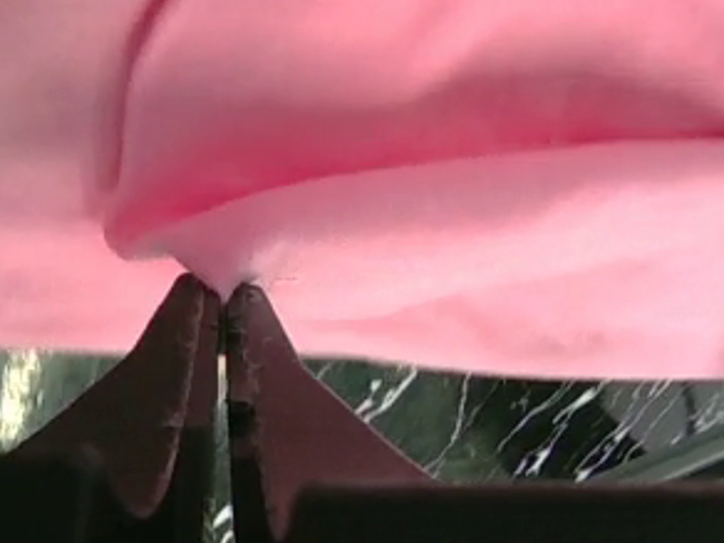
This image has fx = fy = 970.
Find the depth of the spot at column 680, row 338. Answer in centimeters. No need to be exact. I'd estimate 41 cm.
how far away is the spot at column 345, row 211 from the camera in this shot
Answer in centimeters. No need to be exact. Its depth is about 18 cm.
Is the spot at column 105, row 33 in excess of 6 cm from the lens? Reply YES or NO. YES
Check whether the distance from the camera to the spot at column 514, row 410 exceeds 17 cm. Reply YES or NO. YES
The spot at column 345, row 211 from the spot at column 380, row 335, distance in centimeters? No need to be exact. Straight line: 8 cm.
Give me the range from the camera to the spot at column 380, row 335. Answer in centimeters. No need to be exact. The spot at column 380, row 335 sits about 25 cm away.
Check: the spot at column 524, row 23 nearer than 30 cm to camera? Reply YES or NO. YES
